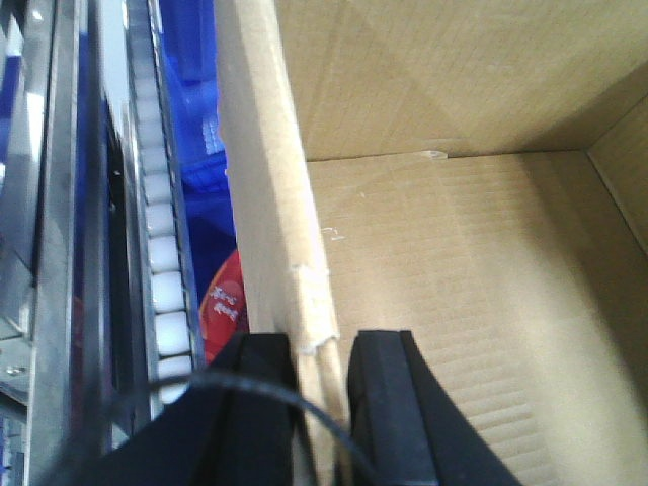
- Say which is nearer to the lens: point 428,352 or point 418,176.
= point 428,352
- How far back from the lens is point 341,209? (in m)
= 0.334
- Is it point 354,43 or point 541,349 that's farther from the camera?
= point 541,349
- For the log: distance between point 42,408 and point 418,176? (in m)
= 0.297
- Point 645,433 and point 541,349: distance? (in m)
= 0.086
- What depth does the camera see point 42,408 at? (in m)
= 0.330
